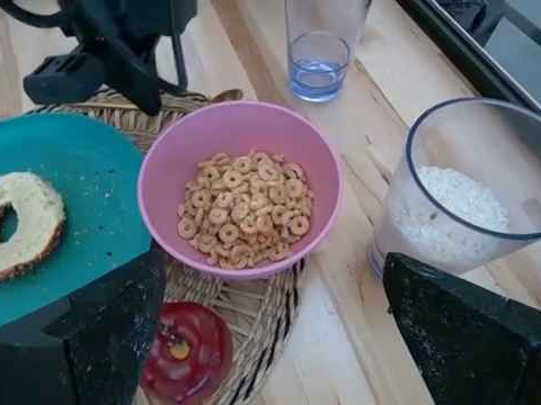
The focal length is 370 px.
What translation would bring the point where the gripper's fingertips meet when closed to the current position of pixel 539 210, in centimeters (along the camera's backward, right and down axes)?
(-10.7, 15.0, -1.4)

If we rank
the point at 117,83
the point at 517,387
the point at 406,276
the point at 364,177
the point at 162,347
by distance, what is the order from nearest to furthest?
the point at 517,387 → the point at 406,276 → the point at 162,347 → the point at 117,83 → the point at 364,177

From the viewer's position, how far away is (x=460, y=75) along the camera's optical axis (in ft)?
1.441

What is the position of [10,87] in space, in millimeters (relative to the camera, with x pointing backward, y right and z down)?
(-439, -333, -148)

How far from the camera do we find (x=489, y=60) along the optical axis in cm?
42.3

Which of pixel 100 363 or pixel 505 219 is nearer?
pixel 100 363

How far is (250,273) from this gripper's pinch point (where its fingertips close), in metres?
0.143

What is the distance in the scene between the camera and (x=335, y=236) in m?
0.338

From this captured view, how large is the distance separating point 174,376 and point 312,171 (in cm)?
19.5

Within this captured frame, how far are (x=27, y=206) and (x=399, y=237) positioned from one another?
0.309m

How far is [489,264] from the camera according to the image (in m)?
0.330

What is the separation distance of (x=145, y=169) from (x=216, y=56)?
0.810ft

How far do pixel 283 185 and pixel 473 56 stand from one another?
288 millimetres

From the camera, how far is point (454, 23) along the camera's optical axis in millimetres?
456

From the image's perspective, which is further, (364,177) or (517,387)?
(364,177)

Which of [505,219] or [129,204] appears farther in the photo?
[129,204]

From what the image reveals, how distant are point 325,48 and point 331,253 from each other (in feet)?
0.675

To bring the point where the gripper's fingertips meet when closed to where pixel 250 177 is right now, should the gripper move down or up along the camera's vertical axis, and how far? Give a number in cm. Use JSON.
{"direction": "up", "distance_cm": 4.2}

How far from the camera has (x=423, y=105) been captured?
41.9 cm

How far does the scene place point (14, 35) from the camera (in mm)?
492

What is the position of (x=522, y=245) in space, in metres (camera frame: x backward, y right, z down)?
(-0.194, 0.128, 0.022)

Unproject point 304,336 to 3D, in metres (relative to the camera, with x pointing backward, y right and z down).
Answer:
(-0.294, 0.027, 0.108)

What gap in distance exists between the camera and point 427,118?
21.6 centimetres

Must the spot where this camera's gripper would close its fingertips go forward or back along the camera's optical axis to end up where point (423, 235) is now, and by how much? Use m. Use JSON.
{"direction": "forward", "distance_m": 0.118}

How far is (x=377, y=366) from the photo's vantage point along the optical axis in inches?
11.24

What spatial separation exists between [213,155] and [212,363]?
0.604 ft

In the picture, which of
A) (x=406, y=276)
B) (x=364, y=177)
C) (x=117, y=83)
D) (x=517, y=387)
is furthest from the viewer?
(x=364, y=177)
